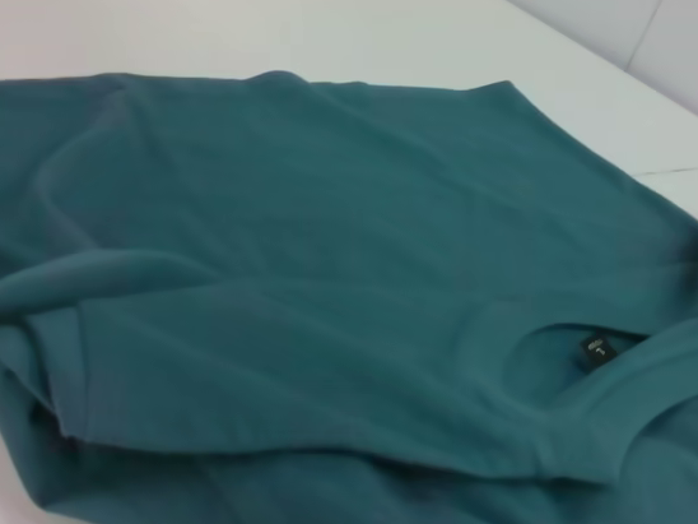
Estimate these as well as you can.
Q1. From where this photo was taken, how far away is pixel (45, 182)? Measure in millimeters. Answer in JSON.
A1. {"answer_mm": 358}

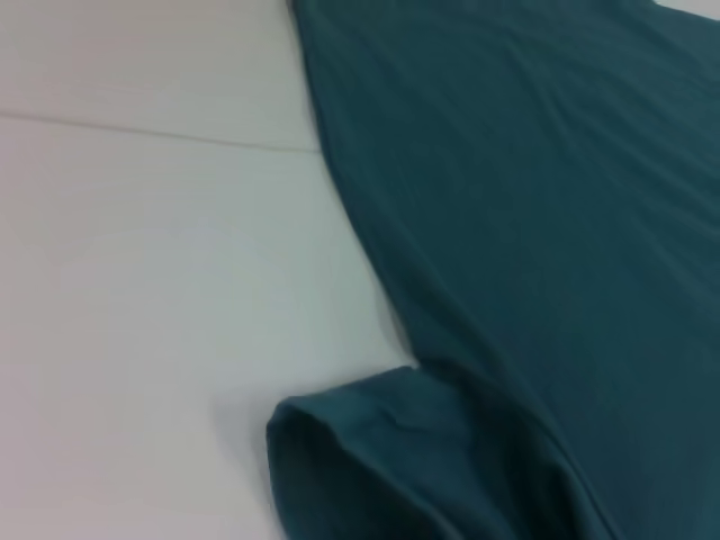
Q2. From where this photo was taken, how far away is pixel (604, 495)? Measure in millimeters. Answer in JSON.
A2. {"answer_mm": 249}

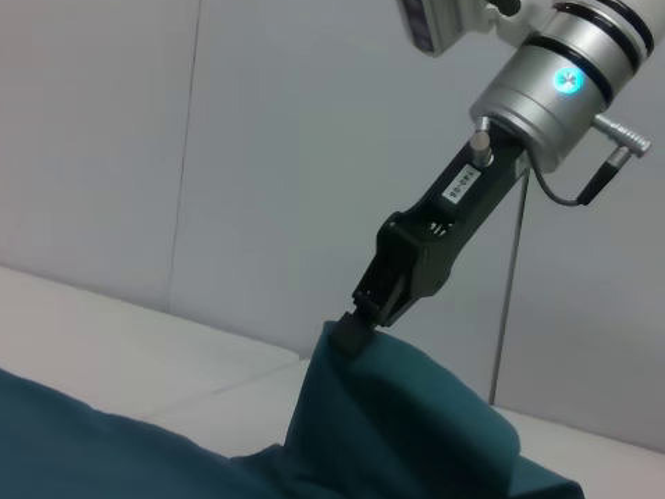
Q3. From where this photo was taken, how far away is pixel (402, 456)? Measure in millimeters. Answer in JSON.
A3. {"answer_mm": 520}

